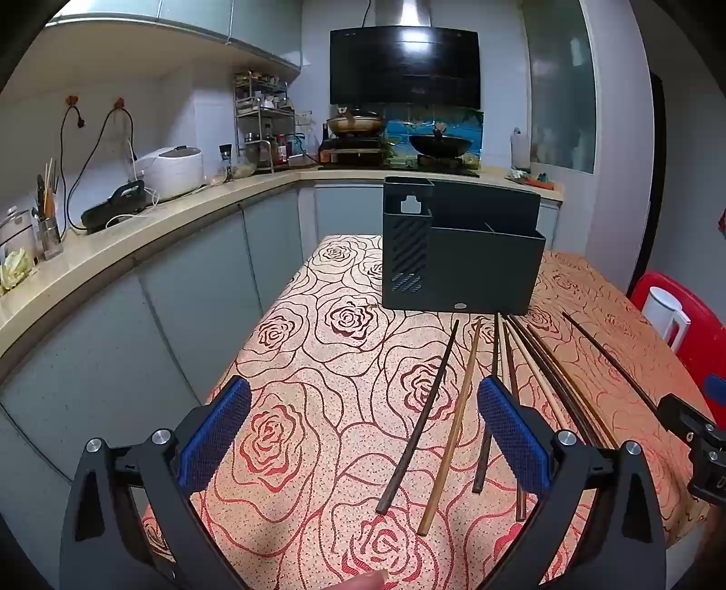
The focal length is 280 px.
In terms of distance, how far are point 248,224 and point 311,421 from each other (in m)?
0.803

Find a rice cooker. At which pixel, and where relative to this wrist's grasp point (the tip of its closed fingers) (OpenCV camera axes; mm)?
[173,173], offset (-688, -500, 634)

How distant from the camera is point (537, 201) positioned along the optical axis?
303 mm

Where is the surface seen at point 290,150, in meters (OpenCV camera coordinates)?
(-0.413, -0.859, 1.395)

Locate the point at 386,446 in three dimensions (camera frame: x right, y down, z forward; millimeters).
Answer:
(19, 114, 199)

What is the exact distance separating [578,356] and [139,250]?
2.557ft

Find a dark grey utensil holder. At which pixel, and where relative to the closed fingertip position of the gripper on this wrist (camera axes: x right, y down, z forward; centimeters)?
(463, 253), offset (11.9, -9.1, 18.4)

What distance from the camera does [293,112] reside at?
1402mm

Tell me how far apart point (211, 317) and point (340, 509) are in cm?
70.9

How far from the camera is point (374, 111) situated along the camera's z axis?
1391mm

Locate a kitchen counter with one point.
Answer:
(135,240)

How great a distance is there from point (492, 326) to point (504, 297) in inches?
1.69

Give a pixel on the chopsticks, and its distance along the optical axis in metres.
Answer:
(455, 424), 0.212 metres

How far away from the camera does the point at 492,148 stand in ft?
4.468

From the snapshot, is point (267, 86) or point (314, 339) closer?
point (314, 339)

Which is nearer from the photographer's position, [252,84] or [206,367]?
[206,367]

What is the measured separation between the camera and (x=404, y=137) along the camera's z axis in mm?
1447

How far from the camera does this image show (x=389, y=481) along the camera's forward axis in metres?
0.172

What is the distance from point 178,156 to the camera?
77.1cm

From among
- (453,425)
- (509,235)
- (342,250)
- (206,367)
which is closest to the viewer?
(453,425)

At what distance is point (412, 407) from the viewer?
0.232 meters
